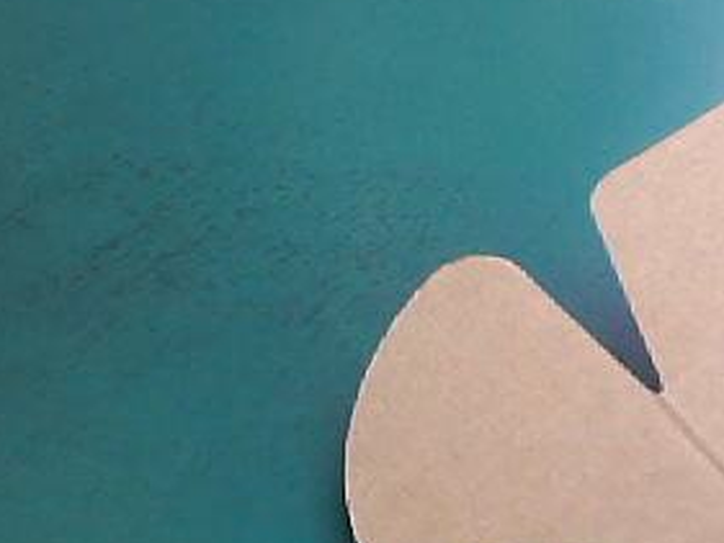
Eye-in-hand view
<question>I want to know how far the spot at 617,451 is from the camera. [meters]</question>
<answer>0.357m</answer>
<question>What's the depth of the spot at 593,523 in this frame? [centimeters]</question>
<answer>34.4cm</answer>
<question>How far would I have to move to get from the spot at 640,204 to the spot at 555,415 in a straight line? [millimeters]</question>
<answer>91mm</answer>
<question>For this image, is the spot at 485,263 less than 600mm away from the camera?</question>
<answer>yes</answer>
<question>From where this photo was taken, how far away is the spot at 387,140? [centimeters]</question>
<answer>57.9cm</answer>
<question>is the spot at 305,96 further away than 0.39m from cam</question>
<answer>yes</answer>
